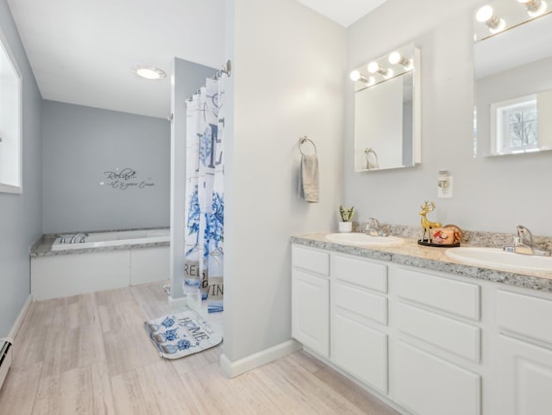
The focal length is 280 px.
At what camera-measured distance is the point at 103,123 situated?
444 centimetres

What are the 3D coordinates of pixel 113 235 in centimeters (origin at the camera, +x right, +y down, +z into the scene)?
(-251, 43, 440)

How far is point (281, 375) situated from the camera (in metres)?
1.70

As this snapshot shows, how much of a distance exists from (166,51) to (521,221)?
121 inches

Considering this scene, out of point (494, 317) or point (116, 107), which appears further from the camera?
point (116, 107)

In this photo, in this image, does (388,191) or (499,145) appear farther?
(388,191)

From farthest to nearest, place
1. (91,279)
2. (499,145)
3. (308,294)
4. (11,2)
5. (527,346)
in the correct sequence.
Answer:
(91,279) > (11,2) > (308,294) > (499,145) > (527,346)

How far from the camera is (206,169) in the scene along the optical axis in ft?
8.00

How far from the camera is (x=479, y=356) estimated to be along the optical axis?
1017 millimetres

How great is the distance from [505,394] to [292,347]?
1235 mm

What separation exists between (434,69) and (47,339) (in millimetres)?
3304

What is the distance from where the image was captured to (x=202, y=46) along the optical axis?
261 centimetres

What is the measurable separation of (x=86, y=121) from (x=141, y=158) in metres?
0.89

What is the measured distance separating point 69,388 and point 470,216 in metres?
2.44

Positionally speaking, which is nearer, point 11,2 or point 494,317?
point 494,317

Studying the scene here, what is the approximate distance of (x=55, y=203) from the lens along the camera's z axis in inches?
163

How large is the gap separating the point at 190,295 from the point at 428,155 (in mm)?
2432

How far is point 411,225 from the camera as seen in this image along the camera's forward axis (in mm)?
1793

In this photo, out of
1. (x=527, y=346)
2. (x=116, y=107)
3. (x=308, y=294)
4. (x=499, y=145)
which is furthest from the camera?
(x=116, y=107)

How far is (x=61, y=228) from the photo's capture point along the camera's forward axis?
4172 mm

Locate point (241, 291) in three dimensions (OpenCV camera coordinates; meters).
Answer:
(-0.21, 0.51, 1.73)

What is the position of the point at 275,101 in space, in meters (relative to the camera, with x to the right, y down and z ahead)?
(0.00, -0.69, 1.84)

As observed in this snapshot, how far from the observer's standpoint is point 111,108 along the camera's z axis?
4.42 meters
